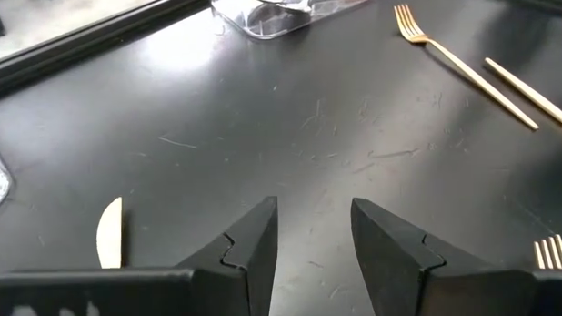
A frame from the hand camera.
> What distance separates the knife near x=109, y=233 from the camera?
approx. 0.202 meters
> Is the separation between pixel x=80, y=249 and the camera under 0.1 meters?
no
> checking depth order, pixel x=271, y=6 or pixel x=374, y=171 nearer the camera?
pixel x=374, y=171
